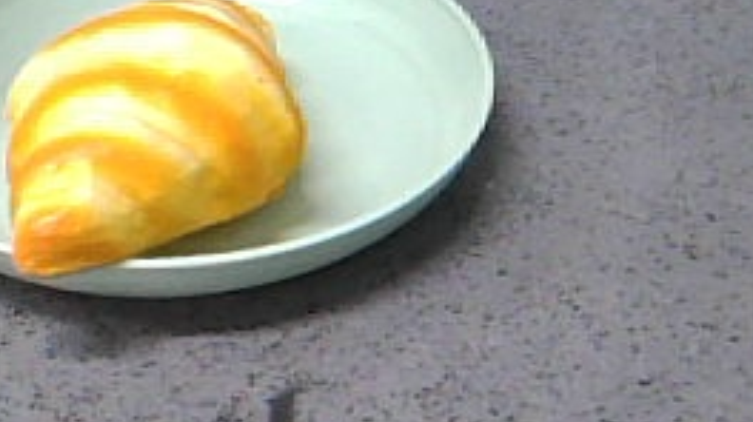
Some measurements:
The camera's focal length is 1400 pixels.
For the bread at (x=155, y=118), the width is 78 millimetres.
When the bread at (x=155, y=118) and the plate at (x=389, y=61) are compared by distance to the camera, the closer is the bread.
